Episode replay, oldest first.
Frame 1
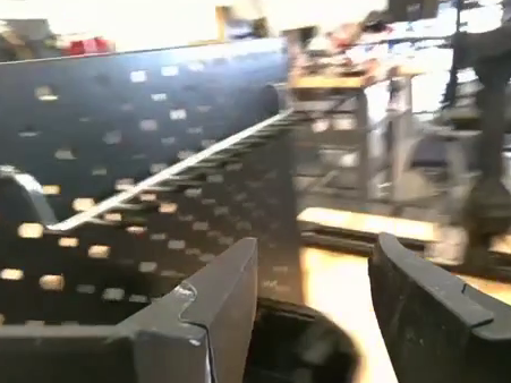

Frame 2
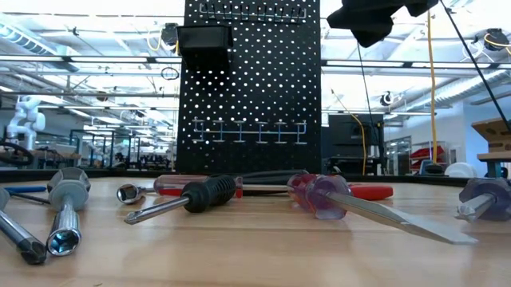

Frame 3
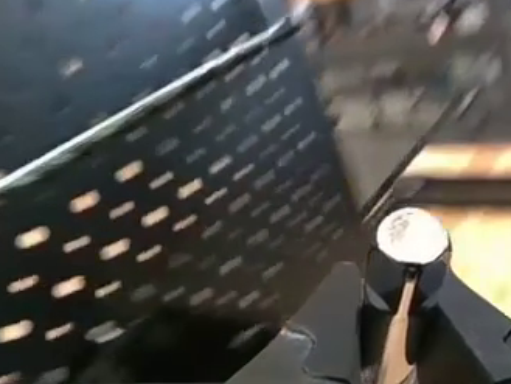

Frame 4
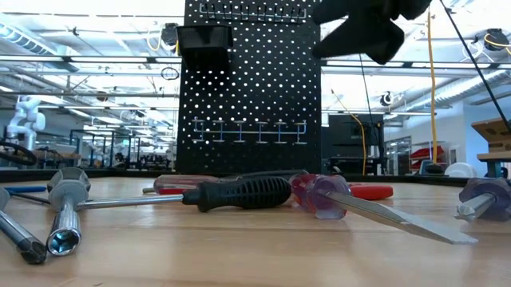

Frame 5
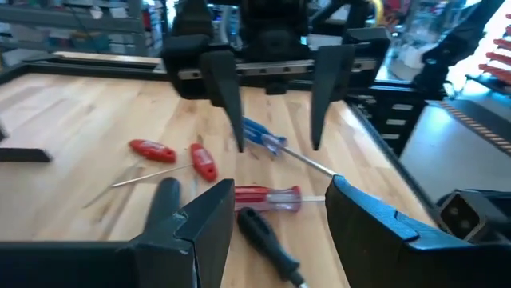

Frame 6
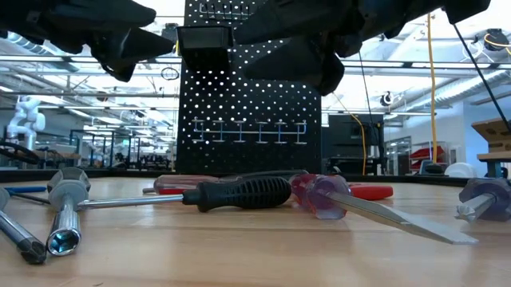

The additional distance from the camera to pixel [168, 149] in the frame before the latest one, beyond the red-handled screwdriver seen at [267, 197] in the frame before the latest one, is 7.3 cm.
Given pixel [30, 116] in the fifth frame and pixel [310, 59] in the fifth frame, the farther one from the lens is pixel [30, 116] in the fifth frame.
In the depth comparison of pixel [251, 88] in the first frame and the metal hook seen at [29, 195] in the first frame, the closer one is the metal hook seen at [29, 195] in the first frame.
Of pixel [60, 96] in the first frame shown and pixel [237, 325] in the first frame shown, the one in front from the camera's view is pixel [237, 325] in the first frame shown.
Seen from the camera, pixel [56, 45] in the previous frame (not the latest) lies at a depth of 212.3 cm.
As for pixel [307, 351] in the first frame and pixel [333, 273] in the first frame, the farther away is pixel [333, 273] in the first frame.
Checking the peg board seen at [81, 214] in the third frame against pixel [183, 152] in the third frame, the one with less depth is the peg board seen at [81, 214] in the third frame.
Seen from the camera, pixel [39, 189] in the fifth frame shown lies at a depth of 29.5 cm.
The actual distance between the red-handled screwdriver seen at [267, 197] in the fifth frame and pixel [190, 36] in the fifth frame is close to 17.8 cm.
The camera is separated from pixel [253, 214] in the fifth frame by 26.4 cm.
